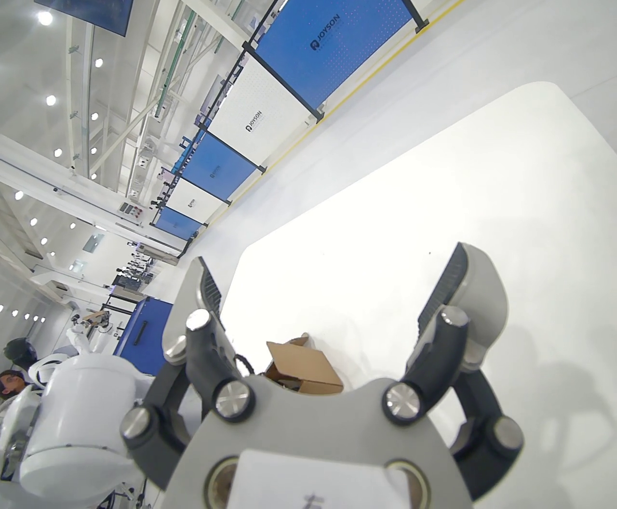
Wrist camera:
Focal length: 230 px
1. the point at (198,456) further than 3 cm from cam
Yes.
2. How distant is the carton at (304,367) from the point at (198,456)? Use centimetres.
32.7 cm.
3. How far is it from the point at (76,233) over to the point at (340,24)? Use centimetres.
674.0 cm.
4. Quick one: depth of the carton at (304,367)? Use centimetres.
34.5 cm.
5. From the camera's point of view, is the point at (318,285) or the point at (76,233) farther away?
The point at (76,233).
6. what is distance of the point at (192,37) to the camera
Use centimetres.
333.0 cm.
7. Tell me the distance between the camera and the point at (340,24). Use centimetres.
216.2 cm.
